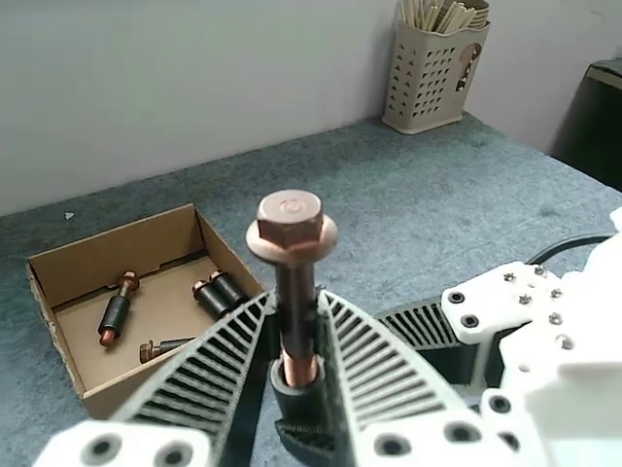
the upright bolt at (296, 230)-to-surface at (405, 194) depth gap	0.475 m
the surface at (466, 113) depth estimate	0.788 m
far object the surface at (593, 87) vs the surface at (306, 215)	The surface at (593, 87)
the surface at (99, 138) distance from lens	0.494 m
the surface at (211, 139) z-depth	0.574 m
